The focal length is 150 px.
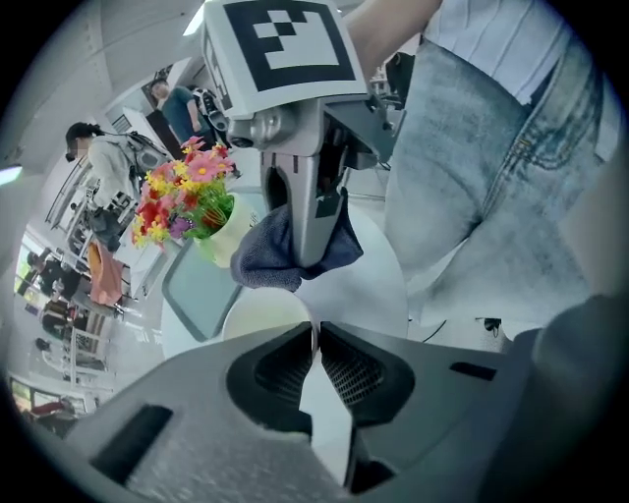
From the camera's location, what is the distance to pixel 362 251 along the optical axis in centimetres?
13.3

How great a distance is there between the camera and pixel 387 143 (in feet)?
0.271

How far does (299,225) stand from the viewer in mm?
101

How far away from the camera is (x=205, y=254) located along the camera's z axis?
199 millimetres

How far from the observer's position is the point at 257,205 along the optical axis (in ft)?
1.040

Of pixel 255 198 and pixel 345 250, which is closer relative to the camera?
pixel 345 250

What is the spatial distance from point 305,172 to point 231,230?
16.7cm

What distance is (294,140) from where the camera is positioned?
0.229 feet

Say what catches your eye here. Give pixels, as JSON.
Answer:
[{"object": "mug", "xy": [258, 317]}]

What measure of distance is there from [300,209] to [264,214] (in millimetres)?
229

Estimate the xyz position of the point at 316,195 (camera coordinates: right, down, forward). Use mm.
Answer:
(1, -33, 86)

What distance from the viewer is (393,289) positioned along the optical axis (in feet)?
0.578

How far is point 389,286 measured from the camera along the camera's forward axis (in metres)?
0.179

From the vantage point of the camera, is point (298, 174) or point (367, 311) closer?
point (298, 174)

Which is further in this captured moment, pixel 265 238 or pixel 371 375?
pixel 265 238

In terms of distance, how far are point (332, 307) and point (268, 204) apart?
0.472ft

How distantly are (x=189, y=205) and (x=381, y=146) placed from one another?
7.70 inches

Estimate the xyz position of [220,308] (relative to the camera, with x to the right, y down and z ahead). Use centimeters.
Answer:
(-15.6, 9.8, 21.3)
